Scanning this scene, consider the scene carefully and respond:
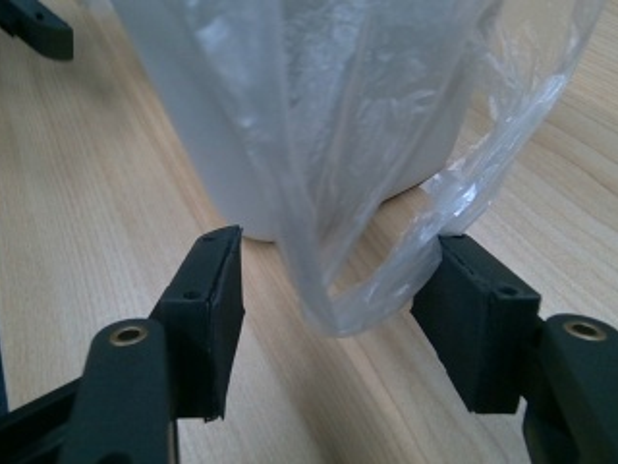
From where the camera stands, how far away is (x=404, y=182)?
165 mm

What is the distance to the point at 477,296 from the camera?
0.075 metres

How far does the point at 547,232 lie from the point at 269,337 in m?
0.109

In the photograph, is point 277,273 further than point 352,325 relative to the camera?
Yes

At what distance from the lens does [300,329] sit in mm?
145

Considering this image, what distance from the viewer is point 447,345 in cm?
8.8

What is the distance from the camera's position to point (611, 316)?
0.458 feet

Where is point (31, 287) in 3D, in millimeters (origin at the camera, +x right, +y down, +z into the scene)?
(-110, 22, 162)

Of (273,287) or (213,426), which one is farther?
(273,287)

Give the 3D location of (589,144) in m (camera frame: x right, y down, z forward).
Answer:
(0.119, -0.037, 0.182)

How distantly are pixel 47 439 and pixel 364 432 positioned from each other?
0.090 metres

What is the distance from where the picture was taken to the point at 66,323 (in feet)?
0.498

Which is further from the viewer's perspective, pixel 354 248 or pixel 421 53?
pixel 354 248

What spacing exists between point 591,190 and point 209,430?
0.167 m

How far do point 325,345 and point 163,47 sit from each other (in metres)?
0.101

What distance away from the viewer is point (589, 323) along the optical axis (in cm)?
6.8

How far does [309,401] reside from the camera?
131 mm
